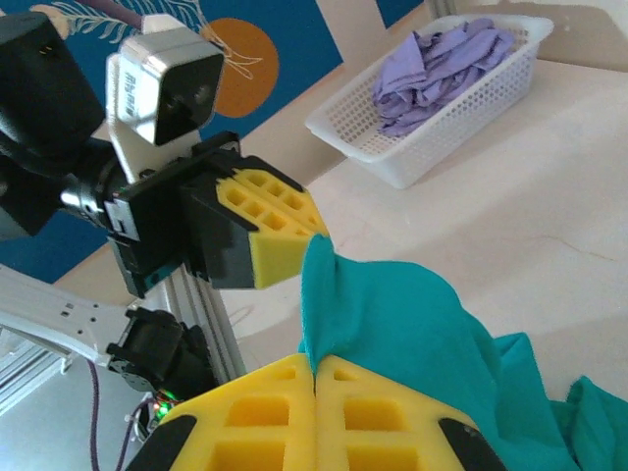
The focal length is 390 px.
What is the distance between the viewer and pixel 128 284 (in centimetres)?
20.5

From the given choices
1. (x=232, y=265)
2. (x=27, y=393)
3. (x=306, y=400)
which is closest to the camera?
(x=306, y=400)

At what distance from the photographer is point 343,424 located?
0.06 m

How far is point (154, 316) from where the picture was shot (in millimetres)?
483

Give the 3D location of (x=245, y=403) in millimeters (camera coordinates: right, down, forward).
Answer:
(-12, 31, 71)

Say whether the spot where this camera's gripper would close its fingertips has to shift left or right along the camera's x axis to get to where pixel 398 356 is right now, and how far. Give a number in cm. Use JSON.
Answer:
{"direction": "right", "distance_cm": 2.5}

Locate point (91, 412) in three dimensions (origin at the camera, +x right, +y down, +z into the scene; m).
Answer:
(-0.355, 0.285, 0.614)

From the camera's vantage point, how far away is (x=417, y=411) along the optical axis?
0.07m

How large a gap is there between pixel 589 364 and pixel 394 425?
375 mm

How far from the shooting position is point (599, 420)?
296 millimetres

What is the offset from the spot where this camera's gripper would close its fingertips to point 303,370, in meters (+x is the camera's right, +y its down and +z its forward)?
(-0.003, -0.005, -0.013)

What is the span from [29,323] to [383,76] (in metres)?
0.65

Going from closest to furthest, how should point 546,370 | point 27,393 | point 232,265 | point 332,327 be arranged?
point 332,327 → point 232,265 → point 546,370 → point 27,393

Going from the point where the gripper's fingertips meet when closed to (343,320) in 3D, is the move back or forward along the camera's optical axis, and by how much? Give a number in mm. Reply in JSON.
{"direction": "forward", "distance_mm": 19}

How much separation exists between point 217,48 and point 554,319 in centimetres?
39.7

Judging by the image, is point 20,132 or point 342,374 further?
point 20,132

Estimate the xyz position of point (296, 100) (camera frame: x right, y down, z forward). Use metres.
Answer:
(-0.030, -0.261, 0.745)

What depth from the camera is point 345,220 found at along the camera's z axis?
0.64 metres

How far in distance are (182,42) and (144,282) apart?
0.12 meters

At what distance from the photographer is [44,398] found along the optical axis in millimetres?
708

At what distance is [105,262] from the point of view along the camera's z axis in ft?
2.41

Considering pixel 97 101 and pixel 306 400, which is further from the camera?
pixel 97 101

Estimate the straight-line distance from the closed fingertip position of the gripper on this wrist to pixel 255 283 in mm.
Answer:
104

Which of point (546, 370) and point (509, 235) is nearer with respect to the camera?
point (546, 370)

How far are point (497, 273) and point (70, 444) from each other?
677 millimetres

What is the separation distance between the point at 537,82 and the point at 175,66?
670 millimetres

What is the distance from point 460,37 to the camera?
61.6 cm
